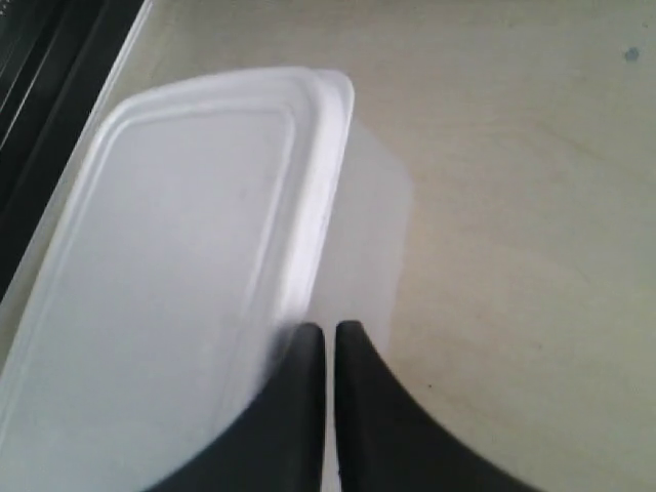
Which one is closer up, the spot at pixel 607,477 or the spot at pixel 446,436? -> spot at pixel 446,436
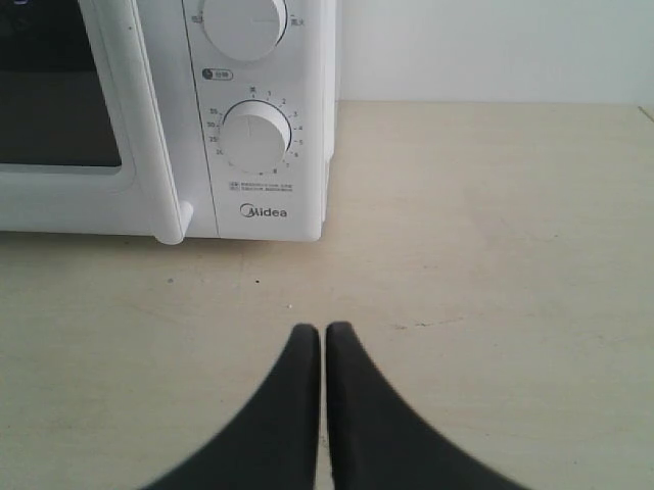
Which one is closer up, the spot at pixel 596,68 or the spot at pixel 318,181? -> spot at pixel 318,181
